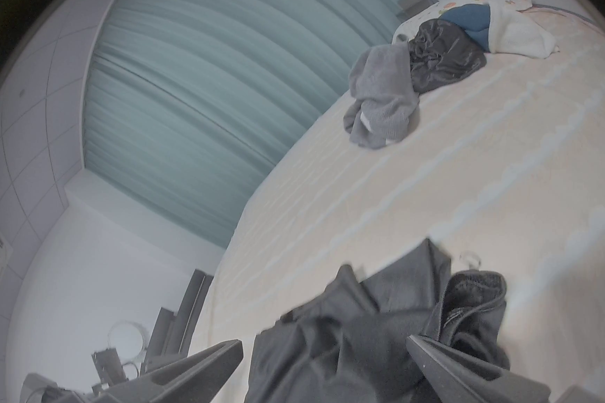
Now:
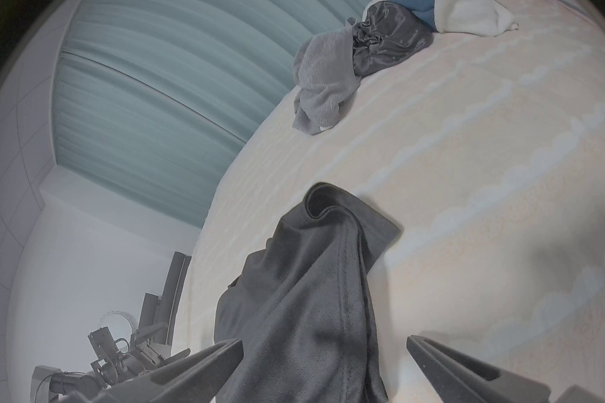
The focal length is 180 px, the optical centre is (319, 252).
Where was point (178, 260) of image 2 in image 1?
[197, 279]
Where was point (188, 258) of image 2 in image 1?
[209, 277]
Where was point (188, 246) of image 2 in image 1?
[209, 264]
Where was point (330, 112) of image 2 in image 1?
[401, 124]
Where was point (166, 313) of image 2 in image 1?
[180, 332]
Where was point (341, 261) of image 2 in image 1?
moved
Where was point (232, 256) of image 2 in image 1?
[272, 280]
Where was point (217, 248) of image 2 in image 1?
[248, 270]
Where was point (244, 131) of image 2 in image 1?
[273, 154]
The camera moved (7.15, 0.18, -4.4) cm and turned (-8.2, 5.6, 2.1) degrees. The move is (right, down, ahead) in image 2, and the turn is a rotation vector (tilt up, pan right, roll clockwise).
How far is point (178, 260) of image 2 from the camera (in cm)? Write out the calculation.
In image 1: (197, 279)
Lens distortion: too large to triangulate
Depth ≈ 203.3 cm
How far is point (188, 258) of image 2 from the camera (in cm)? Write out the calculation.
In image 1: (209, 277)
Lens distortion: too large to triangulate
Depth ≈ 213.8 cm
